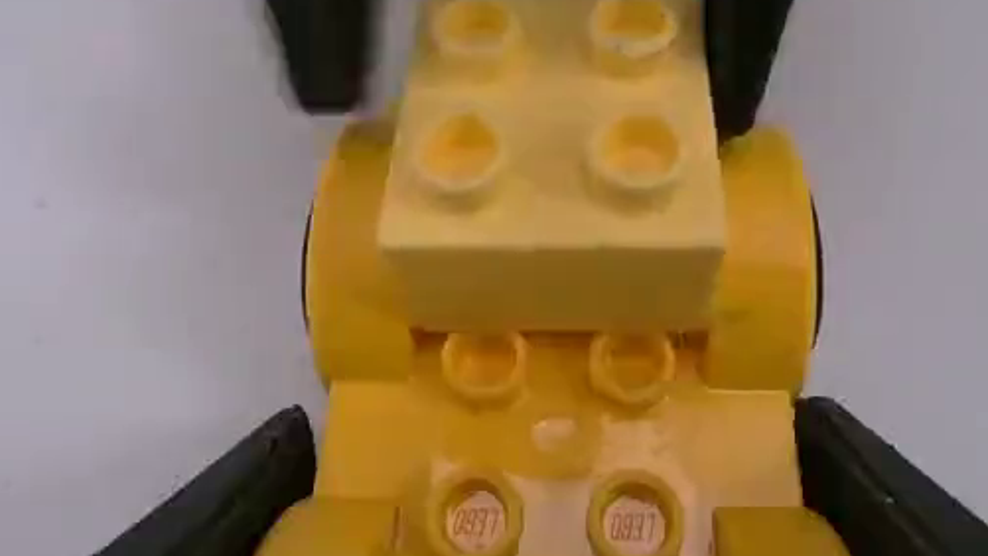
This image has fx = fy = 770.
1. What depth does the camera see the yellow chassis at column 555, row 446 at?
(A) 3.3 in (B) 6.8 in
A
